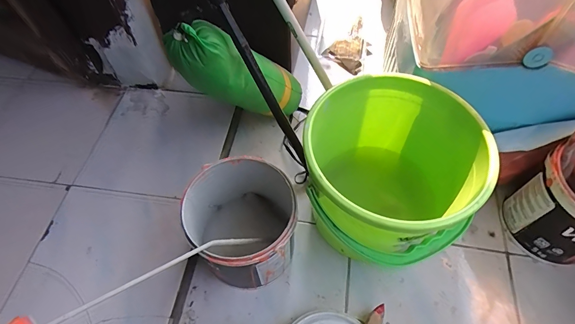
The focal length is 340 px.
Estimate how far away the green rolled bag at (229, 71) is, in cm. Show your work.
Edge pixels: (165, 33), (293, 112)
Actual size ~ 30.4 cm
Apparent size = sqrt((293 - 165)**2 + (112 - 33)**2) = 150 px
Depth = focal length * actual size / apparent size = 340 * 30.4 / 150 = 68.9 cm
